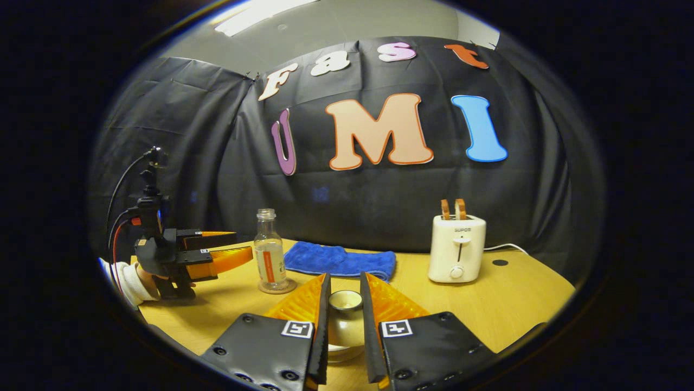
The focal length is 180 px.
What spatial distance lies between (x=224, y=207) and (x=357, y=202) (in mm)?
910

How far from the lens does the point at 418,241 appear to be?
1.944 ft

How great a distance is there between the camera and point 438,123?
1.689ft

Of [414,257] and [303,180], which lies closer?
[414,257]

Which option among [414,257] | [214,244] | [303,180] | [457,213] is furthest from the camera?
[303,180]

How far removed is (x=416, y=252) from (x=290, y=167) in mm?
671

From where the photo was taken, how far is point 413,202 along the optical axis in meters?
0.58

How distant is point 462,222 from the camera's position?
1.052ft

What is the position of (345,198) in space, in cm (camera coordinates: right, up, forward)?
(-1.0, 0.6, 67.9)

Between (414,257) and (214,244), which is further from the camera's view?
(414,257)

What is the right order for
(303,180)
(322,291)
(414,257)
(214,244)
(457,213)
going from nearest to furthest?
(322,291), (214,244), (457,213), (414,257), (303,180)

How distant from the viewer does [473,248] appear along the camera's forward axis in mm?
293

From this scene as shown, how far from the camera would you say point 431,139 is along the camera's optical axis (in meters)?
0.53

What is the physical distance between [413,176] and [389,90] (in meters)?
0.43

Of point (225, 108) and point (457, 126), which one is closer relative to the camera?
point (457, 126)

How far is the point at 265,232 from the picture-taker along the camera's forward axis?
32.0cm

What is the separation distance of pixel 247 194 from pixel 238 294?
2.465ft

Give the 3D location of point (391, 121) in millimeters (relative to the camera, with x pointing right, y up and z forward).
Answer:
(161, 333, 582)

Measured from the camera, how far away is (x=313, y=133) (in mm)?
705

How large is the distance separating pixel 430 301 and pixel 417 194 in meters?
0.40

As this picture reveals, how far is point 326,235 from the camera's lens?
2.413 ft

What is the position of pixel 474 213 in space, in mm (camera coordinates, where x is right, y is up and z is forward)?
(434, -53, 483)

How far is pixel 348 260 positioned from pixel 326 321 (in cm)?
43.0
